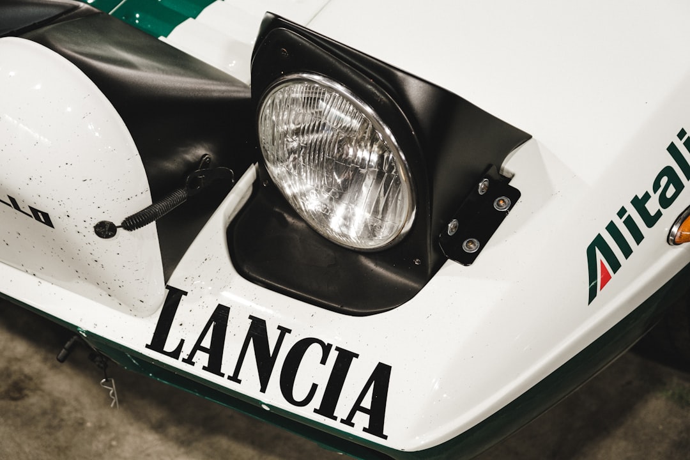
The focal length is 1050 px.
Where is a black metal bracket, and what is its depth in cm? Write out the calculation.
Location: (478, 217)
Edges: (450, 259), (506, 177)
Size in pixels = √((506 - 450)² + (259 - 177)²) = 99 px
True size ≈ 8.9 cm
Distance from the camera = focal length · true size / size in pixels = 1050 · 8.9 / 99 = 94.4 cm
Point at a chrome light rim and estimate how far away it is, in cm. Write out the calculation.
Location: (375, 124)
Edges: (294, 74), (408, 232)
Size in pixels = √((408 - 294)² + (232 - 74)²) = 195 px
True size ≈ 16.1 cm
Distance from the camera = focal length · true size / size in pixels = 1050 · 16.1 / 195 = 86.7 cm
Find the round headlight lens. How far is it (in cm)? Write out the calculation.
Location: (335, 162)
Edges: (277, 84), (395, 241)
Size in pixels = √((395 - 277)² + (241 - 84)²) = 196 px
True size ≈ 17.0 cm
Distance from the camera = focal length · true size / size in pixels = 1050 · 17.0 / 196 = 91.1 cm
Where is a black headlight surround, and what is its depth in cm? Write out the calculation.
Location: (430, 163)
Edges: (315, 303), (407, 74)
Size in pixels = √((407 - 315)² + (303 - 74)²) = 247 px
True size ≈ 21.7 cm
Distance from the camera = focal length · true size / size in pixels = 1050 · 21.7 / 247 = 92.2 cm
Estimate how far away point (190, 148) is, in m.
1.01
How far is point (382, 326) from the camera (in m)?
0.95
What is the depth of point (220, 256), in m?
1.01
